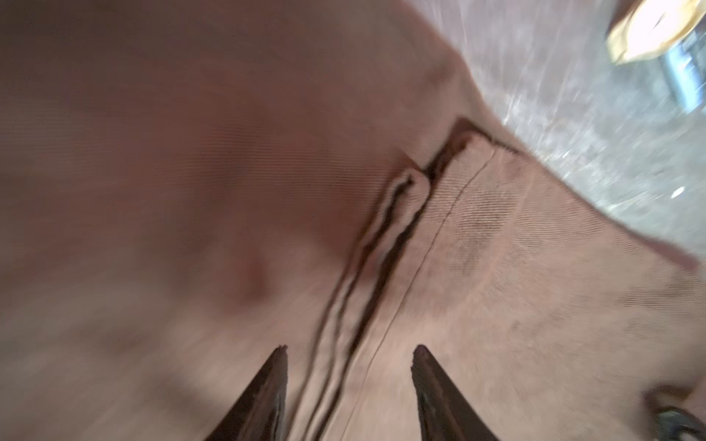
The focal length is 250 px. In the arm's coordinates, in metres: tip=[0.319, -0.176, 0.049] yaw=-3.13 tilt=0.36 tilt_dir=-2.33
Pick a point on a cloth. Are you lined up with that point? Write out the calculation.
Cloth: at (266, 175)
Going straight down, the gripper lands at: (328, 303)
Error right in the picture ≈ -0.027 m
Error up in the picture ≈ 0.063 m
Picture right, in the arm's axes = (cos(yaw), sin(yaw)) = (cos(-3.13), sin(-3.13)) = (-1.000, -0.012)
Picture up, in the arm's axes = (-sin(yaw), cos(yaw)) = (0.012, -1.000)
Move = error right * picture right + error up * picture up = -0.027 * (-1.000, -0.012) + 0.063 * (0.012, -1.000) = (0.028, -0.063) m
New position = tip + move = (0.319, -0.176) + (0.028, -0.063) = (0.347, -0.239) m
Distance to move = sqrt(0.028^2 + (-0.063)^2) = 0.069 m
Lined up (within 0.02 m)? 0.069 >= 0.02, so no
